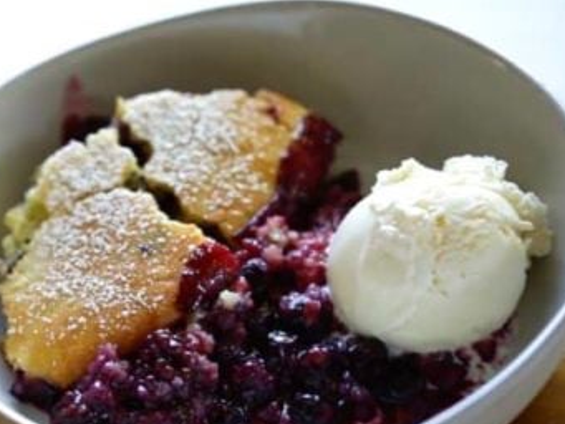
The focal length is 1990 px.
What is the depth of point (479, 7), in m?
0.65
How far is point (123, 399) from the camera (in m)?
0.47
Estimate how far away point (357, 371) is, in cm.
47.3
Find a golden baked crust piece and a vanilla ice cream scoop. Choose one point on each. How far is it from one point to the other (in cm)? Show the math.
Golden baked crust piece: at (93, 284), depth: about 49.3 cm
Vanilla ice cream scoop: at (436, 254), depth: about 46.9 cm
Gap across the image: about 8.1 cm
Depth gap = 49.3 - 46.9 = 2.4 cm
Distance = sqrt(gap across the image^2 + depth gap^2) = sqrt(8.1^2 + 2.4^2) = 8.4 cm
